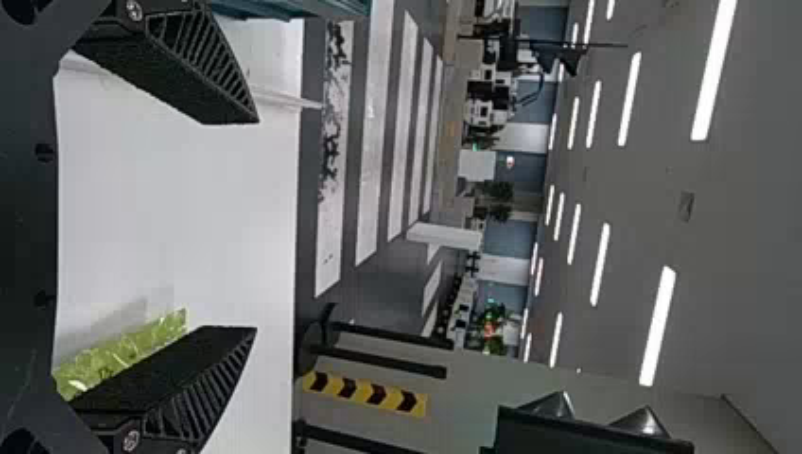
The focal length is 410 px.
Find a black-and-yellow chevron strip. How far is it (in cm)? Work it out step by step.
Location: (384, 398)
Opposite edges: (303, 379), (427, 407)
Apparent size = sqrt((427 - 303)**2 + (407 - 379)**2) = 127 px
Actual size ~ 78.2 cm
Distance from the camera = focal length * actual size / apparent size = 410 * 78.2 / 127 = 252.5 cm
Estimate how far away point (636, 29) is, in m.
5.84
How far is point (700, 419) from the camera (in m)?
2.45
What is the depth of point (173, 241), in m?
0.42
